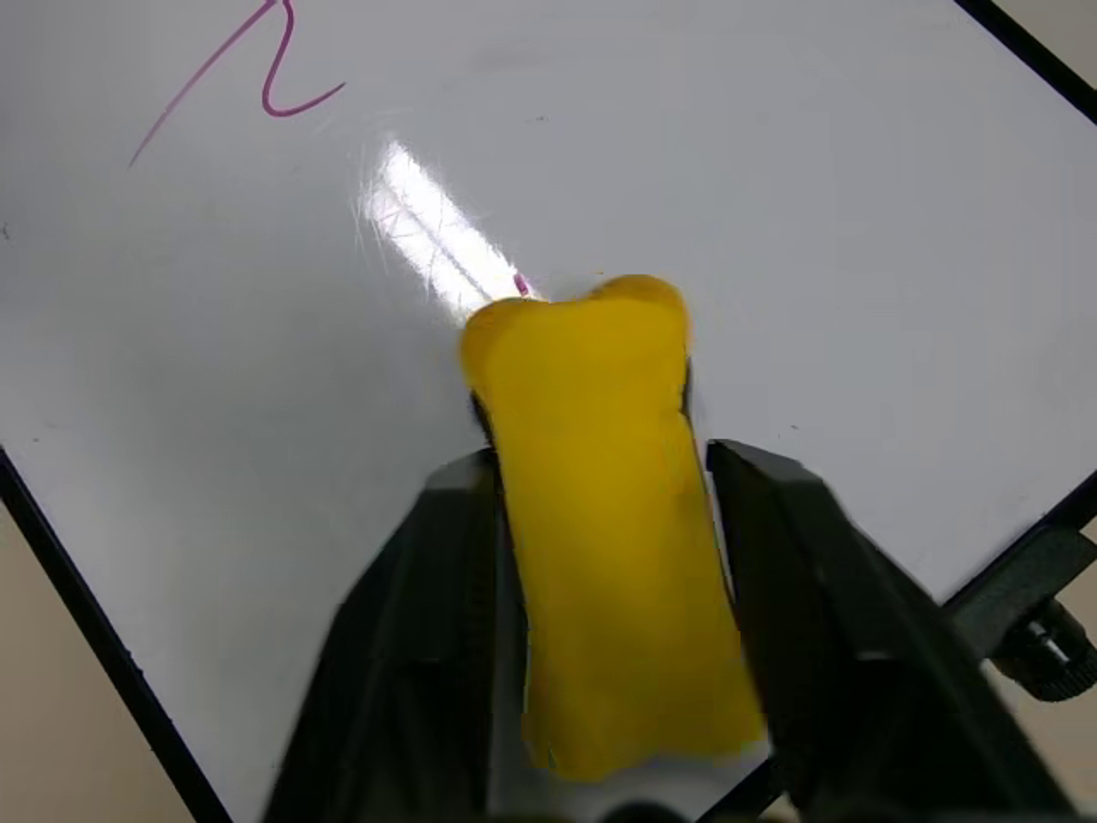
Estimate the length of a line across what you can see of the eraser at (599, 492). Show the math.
Physical size ≈ 6.8 cm
Endpoints: (564, 303), (649, 758)
Size in pixels = √((649 − 564)² + (758 − 303)²) = 463 px
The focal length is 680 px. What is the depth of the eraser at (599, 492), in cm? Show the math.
Depth = focal length × physical size / size in pixels = 680 × 6.8 / 463 = 10.0 cm
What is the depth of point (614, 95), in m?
0.141
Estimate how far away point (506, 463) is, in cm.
10.2
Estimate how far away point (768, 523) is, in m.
0.080
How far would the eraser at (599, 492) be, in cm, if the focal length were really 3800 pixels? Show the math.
Depth = focal length × physical size / size in pixels = 3800 × 6.8 / 463 = 55.8 cm
